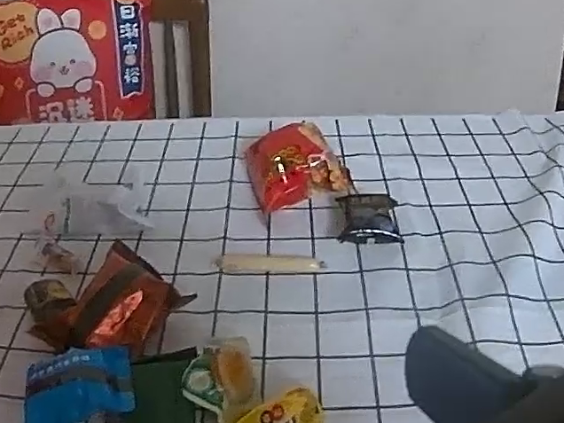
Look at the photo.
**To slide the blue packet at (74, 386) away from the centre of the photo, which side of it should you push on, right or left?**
right

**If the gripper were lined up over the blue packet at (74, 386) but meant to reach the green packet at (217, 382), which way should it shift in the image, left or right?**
right

